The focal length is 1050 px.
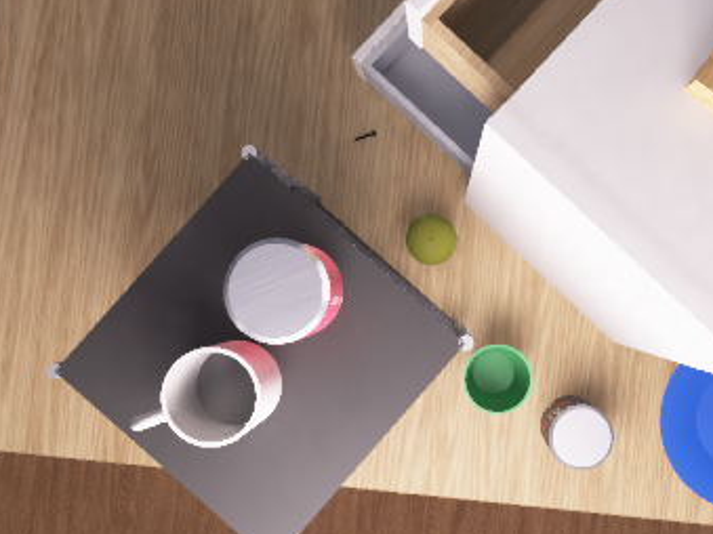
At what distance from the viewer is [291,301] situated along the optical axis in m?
0.74

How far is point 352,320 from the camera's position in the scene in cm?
84.4

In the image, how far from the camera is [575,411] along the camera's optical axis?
1.17m

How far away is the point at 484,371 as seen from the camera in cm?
128.5

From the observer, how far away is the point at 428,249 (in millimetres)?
1242

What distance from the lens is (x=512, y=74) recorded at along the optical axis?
78.6cm

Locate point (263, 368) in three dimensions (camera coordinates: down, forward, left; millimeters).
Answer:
(75, 789, 67)

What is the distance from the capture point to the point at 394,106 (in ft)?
4.22

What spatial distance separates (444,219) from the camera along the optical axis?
1255 millimetres
